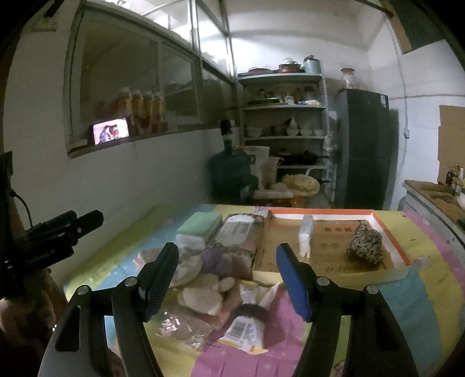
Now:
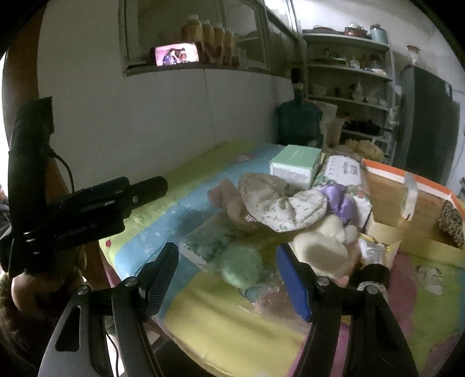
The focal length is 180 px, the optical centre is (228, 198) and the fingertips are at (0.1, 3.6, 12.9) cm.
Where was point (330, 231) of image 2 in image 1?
[206, 284]
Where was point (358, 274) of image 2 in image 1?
[234, 311]
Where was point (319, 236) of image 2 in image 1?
[197, 288]
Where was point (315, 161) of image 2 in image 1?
[209, 228]
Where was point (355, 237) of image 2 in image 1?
[231, 285]
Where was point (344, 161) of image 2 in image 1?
[238, 221]
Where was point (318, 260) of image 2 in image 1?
[195, 305]
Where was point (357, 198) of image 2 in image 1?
[236, 255]
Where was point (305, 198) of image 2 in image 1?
[187, 263]
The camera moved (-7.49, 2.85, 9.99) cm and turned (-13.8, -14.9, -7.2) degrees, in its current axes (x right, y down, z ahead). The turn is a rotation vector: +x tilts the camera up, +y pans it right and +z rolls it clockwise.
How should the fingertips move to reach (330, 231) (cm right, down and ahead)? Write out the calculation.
In image 1: (206, 284)
Lens distortion: too large to triangulate
Depth ≈ 14.5 cm
Right of the camera ≈ 9.4 cm
Down from the camera ≈ 3.1 cm
From the fingertips = (right, down, depth) − fingertips = (9.4, 3.1, 14.5) − (0.1, 3.6, 12.9) = (9.3, -0.5, 1.6) cm
If I closed now, would that point be between the fingertips? no
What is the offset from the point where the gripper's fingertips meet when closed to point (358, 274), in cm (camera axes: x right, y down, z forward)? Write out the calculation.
In image 1: (234, 311)
Lens distortion: too large to triangulate
Depth ≈ 12.6 cm
Right of the camera ≈ 12.4 cm
Down from the camera ≈ 7.3 cm
From the fingertips = (right, down, depth) − fingertips = (12.4, 7.3, 12.6) − (0.1, 3.6, 12.9) = (12.3, 3.7, -0.3) cm
If I closed now, would that point be between the fingertips? no
